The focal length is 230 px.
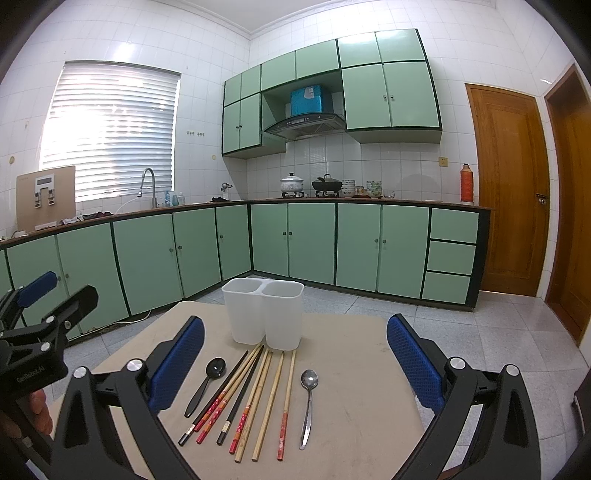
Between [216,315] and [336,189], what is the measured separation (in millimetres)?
1706

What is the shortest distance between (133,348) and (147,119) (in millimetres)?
2229

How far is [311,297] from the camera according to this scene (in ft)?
5.951

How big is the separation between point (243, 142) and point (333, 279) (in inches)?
68.11

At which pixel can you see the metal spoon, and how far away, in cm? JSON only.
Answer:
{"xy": [308, 403], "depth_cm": 27.8}

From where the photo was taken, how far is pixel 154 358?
0.072 meters

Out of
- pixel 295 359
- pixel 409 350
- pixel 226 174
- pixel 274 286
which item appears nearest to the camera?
pixel 409 350

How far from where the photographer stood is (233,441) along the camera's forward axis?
0.202m

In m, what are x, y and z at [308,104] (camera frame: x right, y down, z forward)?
(0.125, -1.460, 1.904)

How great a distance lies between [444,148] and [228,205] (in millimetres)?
2091

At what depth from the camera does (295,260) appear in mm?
2085

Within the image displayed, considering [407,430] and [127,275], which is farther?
[127,275]

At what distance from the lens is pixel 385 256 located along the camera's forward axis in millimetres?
1618

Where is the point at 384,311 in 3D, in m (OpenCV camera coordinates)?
(0.643, 0.433, 1.521)

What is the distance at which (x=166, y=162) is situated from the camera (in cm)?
188.5

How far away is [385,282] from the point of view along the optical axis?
165.7cm

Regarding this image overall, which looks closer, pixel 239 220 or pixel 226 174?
pixel 239 220

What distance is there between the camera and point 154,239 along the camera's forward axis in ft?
4.589
